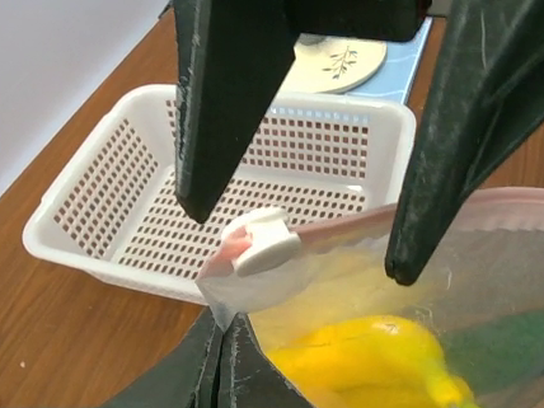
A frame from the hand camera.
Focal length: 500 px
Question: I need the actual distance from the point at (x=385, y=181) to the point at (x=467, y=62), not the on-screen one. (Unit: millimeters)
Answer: 463

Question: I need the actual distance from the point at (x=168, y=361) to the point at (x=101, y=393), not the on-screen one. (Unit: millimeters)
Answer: 418

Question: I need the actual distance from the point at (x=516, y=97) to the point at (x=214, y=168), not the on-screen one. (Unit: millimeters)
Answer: 79

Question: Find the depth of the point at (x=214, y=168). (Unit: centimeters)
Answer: 13.6

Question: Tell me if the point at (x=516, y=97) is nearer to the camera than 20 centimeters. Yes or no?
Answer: Yes.

